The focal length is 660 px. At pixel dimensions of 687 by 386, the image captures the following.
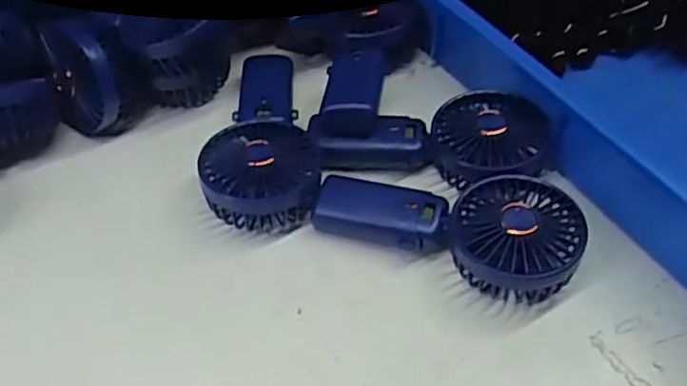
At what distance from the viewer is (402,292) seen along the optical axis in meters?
0.450

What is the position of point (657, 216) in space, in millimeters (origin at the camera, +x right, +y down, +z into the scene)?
(211, 16, 445)

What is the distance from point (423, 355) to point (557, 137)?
7.82 inches

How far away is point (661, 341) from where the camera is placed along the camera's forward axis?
1.408 feet

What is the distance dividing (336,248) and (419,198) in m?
0.069

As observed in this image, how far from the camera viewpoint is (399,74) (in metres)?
0.604

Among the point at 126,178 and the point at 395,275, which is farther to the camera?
the point at 126,178

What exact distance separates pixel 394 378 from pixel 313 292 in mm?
82

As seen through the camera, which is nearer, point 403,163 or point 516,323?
point 516,323

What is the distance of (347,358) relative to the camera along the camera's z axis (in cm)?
42.1

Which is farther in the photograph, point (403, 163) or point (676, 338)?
point (403, 163)

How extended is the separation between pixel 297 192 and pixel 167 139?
0.487 ft

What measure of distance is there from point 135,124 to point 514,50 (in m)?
0.317

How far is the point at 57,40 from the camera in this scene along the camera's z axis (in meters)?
0.511

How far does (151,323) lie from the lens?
1.443ft

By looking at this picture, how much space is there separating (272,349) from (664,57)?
44.5 cm

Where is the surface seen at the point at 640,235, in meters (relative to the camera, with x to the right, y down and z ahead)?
(0.211, 0.030, 0.471)

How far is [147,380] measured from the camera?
0.412m

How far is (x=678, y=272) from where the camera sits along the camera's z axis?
0.450m

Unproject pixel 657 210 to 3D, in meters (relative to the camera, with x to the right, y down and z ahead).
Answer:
(0.209, 0.012, 0.443)

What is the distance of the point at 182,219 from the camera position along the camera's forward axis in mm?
491
